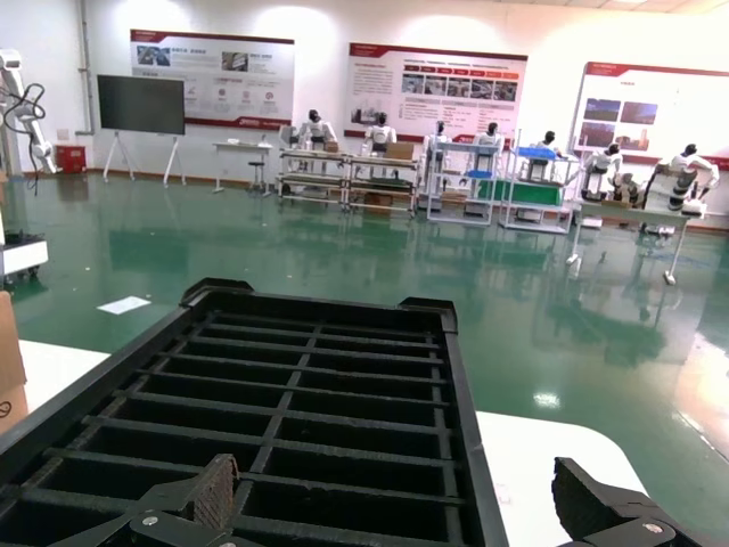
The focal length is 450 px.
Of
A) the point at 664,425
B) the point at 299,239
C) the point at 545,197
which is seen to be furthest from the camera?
the point at 545,197

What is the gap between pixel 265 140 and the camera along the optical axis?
6.81 m

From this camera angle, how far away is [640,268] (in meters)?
4.78

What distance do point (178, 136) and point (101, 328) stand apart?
5224 mm

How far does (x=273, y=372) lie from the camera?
447 millimetres

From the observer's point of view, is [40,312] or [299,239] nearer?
[40,312]

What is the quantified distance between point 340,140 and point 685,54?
4.97 m

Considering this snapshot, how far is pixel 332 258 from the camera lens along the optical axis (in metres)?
4.04

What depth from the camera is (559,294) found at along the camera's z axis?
368.7 centimetres

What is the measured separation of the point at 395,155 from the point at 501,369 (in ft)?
13.88

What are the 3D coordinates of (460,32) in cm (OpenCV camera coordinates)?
(132.9, -345.9, 628.3)

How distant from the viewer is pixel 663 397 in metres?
2.24

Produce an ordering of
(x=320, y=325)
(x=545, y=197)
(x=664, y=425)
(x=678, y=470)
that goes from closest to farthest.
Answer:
(x=320, y=325), (x=678, y=470), (x=664, y=425), (x=545, y=197)

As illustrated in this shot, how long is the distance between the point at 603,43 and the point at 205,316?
738.9 centimetres

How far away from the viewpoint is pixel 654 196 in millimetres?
4145

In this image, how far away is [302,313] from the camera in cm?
57.1

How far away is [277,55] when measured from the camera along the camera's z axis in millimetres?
6518

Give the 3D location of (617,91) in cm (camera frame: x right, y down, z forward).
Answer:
(355.6, -261.6, 626.0)

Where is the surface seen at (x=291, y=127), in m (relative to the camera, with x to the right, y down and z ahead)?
(-1.114, -2.187, 6.532)

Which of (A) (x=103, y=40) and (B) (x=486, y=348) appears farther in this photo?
(A) (x=103, y=40)

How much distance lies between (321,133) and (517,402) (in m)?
5.20

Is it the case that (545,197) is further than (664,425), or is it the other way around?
(545,197)

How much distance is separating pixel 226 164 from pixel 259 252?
3508mm
